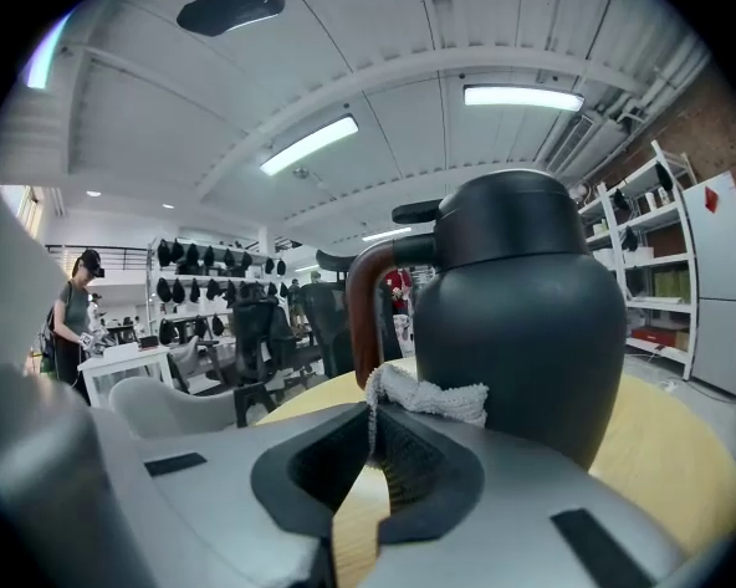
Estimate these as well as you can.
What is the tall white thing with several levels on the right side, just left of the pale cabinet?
It is a white shelving unit with items on its shelves.

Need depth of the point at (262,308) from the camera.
Approximately 4.9 feet.

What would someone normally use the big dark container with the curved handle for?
Holding and pouring drinks

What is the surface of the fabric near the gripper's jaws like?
Bumpy and knitted-looking

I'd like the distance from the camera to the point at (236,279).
Approximately 7.5 feet.

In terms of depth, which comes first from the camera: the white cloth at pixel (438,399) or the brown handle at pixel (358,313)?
The white cloth.

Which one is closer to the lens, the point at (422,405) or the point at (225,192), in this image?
The point at (422,405).

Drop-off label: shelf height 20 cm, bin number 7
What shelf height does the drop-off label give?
20 cm

